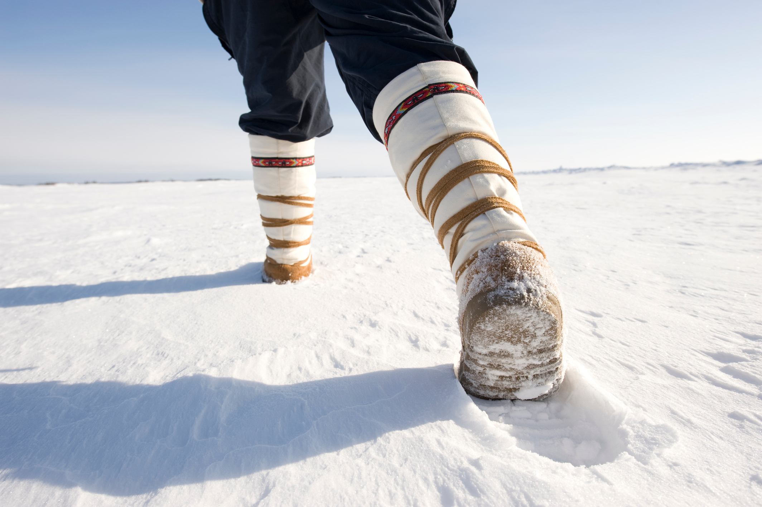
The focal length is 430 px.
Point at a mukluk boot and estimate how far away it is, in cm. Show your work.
Location: (476, 230)
Opposite edges: (417, 66), (536, 397)
Apparent size = √((536 - 417)² + (397 - 66)²) = 352 px
Actual size ≈ 38.0 cm
Depth = focal length · actual size / apparent size = 430 · 38.0 / 352 = 46.4 cm
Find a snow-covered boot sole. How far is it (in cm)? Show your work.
Location: (511, 325)
Opposite edges: (508, 242), (513, 398)
Apparent size = √((513 - 508)² + (398 - 242)²) = 156 px
Actual size ≈ 16.0 cm
Depth = focal length · actual size / apparent size = 430 · 16.0 / 156 = 44.1 cm
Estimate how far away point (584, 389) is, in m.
0.478
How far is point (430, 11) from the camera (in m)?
0.520
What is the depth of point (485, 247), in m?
0.449
